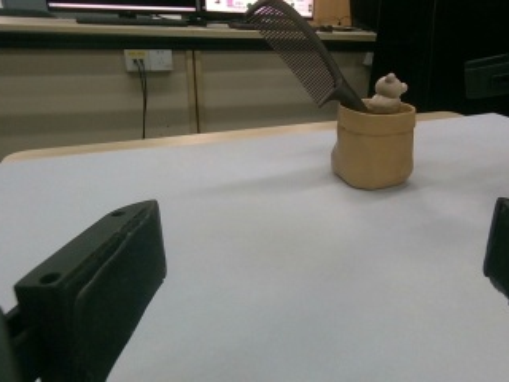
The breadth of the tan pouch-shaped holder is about 3.0 in.
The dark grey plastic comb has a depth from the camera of 12.3 in.
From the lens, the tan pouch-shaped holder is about 13.1 in away.
